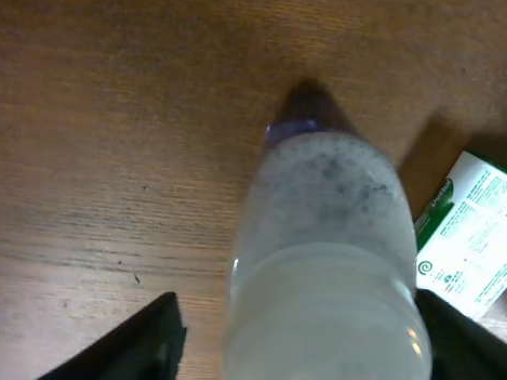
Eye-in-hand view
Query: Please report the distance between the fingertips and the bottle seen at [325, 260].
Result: That's about 26 millimetres.
